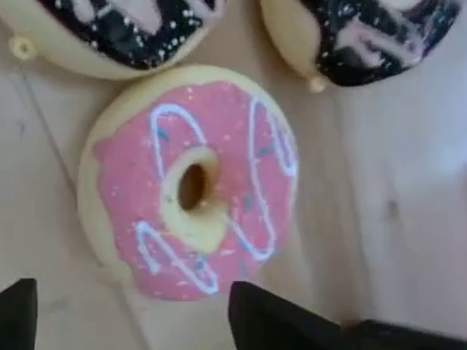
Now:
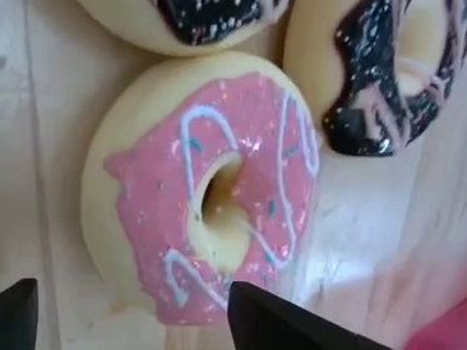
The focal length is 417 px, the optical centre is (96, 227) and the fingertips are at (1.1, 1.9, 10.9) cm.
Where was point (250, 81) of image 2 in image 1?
[215, 88]
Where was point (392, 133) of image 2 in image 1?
[397, 51]
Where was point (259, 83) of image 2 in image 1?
[224, 90]
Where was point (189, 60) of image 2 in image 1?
[153, 76]
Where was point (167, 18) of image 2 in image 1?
[121, 61]
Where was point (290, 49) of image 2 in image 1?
[267, 19]
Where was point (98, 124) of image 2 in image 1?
[88, 133]
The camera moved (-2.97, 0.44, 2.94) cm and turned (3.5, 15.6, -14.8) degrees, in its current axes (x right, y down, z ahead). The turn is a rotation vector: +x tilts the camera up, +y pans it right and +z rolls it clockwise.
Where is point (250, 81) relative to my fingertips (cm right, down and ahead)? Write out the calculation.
Match in image 1: (215, 88)
Lens distortion: small
With the camera's turn undone = (215, 88) rotated by (-3.5, -15.6, 14.8) degrees = (125, 140)
Disparity in x = 125 - 250 = -125 px
Pixels from centre = 125 - 96 = 29 px
Depth = (focal length × move right - pixels from centre × move ahead) / disparity = (417 × (-2.97) - 29 × 2.94) / (-125) = (-1238.49 - 85.26) / (-125) = -1323.75 / (-125) = 10.6 cm
Right of the camera = (x - centre x) × depth / focal length = (250 - 96) × 10.6 / 417 = 3.9 cm
Down from the camera = (y - centre y) × depth / focal length = (81 - 227) × 10.6 / 417 = -3.7 cm
Offset = (right, down, depth) - fingertips = (3.9, -3.7, 10.6) - (1.1, 1.9, 10.9) = (2.8, -5.6, -0.3) cm
Between the fingers? no
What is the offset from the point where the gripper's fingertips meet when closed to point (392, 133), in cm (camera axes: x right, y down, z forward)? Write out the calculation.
Match in image 1: (397, 51)
Lens distortion: small
With the camera's turn undone = (397, 51) rotated by (-3.5, -15.6, 14.8) degrees = (272, 159)
Disparity in x = 272 - 392 = -120 px
Pixels from centre = 272 - 96 = 176 px
Depth = (focal length × move right - pixels from centre × move ahead) / disparity = (417 × (-2.97) - 176 × 2.94) / (-120) = (-1238.49 - 517.44) / (-120) = -1755.93 / (-120) = 14.6 cm
Right of the camera = (x - centre x) × depth / focal length = (392 - 96) × 14.6 / 417 = 10.4 cm
Down from the camera = (y - centre y) × depth / focal length = (133 - 227) × 14.6 / 417 = -3.3 cm
Offset = (right, down, depth) - fingertips = (10.4, -3.3, 14.6) - (1.1, 1.9, 10.9) = (9.3, -5.2, 3.7) cm
Between the fingers? no
